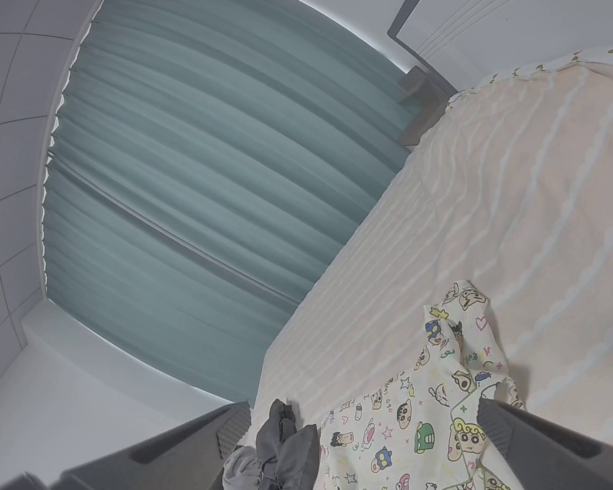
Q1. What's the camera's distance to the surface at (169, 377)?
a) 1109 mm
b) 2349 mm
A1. b

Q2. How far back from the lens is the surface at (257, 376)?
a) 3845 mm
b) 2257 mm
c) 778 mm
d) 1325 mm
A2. b

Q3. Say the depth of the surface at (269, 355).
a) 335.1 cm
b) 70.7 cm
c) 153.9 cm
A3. c

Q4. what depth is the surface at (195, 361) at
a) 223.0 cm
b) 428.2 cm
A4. a

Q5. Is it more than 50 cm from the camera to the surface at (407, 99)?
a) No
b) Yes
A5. b

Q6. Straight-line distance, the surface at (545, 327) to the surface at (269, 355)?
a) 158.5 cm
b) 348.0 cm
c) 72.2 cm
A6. a

